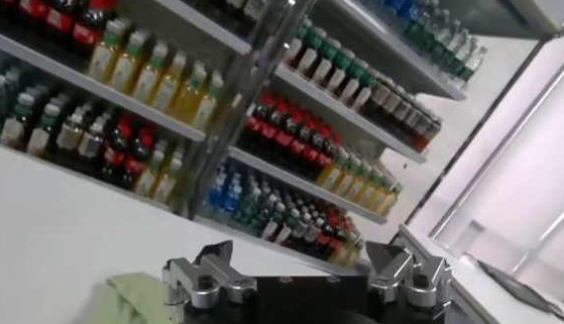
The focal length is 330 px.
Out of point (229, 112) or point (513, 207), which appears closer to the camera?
point (229, 112)

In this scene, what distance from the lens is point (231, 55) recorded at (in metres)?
1.42

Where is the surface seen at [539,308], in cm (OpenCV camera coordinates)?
(117.1, 66.6, 145.8)

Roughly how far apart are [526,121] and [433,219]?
950 millimetres

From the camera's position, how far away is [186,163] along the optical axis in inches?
49.56

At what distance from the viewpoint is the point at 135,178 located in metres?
1.22

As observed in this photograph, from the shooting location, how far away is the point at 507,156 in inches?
94.33

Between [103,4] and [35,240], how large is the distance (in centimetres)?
95.7

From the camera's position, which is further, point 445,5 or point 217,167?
point 445,5

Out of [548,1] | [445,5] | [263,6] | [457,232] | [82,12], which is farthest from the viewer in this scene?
[457,232]

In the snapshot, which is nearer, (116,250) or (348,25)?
(116,250)

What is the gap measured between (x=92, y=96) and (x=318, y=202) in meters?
1.11

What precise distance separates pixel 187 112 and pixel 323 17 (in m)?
0.74

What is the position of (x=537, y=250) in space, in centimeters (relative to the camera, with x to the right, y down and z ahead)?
(225.3, 77.6, 283.4)

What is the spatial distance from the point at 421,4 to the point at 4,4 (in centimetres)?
142.9

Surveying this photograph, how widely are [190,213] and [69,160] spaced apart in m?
0.45

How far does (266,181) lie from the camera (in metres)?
1.52

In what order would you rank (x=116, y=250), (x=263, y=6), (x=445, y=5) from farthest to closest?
(x=445, y=5) → (x=263, y=6) → (x=116, y=250)

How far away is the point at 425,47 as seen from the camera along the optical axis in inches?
55.40

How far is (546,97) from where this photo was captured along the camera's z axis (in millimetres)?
2263

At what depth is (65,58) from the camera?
3.360ft

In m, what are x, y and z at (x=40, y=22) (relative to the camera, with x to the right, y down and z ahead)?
(-0.719, -0.414, 0.971)

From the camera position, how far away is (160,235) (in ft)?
1.49
